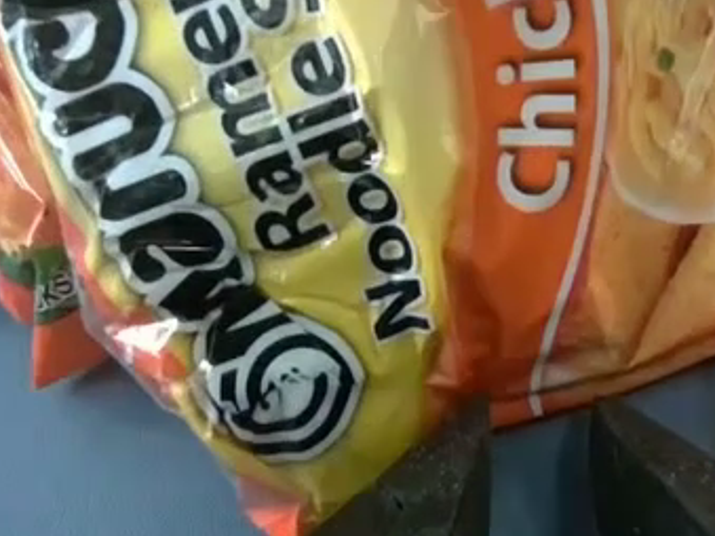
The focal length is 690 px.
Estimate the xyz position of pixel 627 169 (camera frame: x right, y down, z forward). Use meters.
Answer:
(0.038, -0.014, 0.093)

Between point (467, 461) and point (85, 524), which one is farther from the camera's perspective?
point (85, 524)

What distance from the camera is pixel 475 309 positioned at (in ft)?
0.318

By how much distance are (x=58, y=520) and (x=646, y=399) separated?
0.318 ft

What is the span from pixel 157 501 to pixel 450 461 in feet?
0.182

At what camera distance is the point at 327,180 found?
0.086m

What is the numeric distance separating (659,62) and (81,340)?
0.096 metres

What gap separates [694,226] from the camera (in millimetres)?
97

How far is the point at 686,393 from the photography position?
4.27 inches

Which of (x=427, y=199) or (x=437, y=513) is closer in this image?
(x=437, y=513)

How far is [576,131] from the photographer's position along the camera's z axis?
0.294ft

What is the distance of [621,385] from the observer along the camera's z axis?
0.352ft

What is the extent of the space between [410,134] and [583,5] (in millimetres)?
28

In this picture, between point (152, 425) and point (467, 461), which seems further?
point (152, 425)

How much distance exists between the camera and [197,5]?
0.084 meters

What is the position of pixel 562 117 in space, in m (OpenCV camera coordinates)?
(0.027, -0.020, 0.089)

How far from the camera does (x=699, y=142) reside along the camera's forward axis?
9.3 cm
